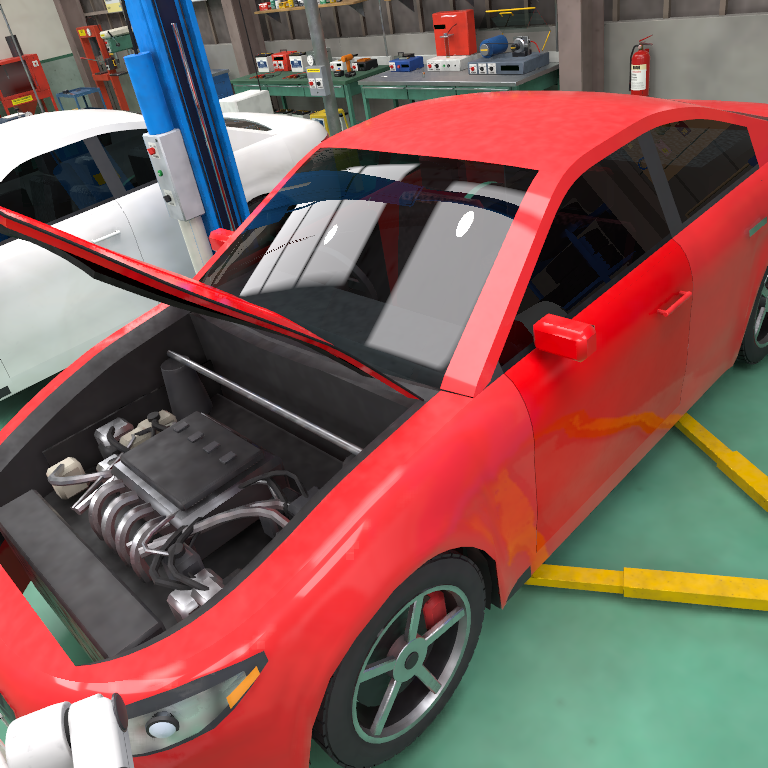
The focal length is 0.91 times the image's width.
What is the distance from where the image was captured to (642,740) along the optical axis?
2087mm

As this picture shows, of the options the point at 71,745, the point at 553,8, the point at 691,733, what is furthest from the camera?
the point at 553,8

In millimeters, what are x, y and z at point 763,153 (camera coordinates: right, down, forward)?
(1626, -988, 3026)

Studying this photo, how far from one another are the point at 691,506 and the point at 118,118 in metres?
4.03

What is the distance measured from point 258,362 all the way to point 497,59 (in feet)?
16.46

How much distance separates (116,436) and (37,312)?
195.3cm

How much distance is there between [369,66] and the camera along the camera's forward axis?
7837mm

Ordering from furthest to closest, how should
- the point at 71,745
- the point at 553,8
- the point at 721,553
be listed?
the point at 553,8
the point at 721,553
the point at 71,745

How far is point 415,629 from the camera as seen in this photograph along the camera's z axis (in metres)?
2.02

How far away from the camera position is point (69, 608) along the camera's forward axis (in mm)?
1976

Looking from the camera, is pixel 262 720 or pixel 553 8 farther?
pixel 553 8

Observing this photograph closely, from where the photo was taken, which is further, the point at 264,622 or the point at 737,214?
the point at 737,214

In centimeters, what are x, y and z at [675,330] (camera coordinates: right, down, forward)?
(109.2, -20.0, 264.4)

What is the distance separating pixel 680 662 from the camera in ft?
7.46

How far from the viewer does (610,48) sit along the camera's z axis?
20.159 feet

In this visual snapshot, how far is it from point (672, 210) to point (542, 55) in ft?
14.44

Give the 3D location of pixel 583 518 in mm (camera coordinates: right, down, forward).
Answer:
(742, 500, 2625)

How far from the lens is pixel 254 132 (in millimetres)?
4964

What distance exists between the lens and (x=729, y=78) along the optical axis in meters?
5.59

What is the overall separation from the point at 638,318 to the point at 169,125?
8.655ft

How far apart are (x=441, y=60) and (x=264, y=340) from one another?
555.2cm

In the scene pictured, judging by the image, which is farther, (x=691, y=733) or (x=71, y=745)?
(x=691, y=733)

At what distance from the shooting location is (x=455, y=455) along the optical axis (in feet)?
6.31
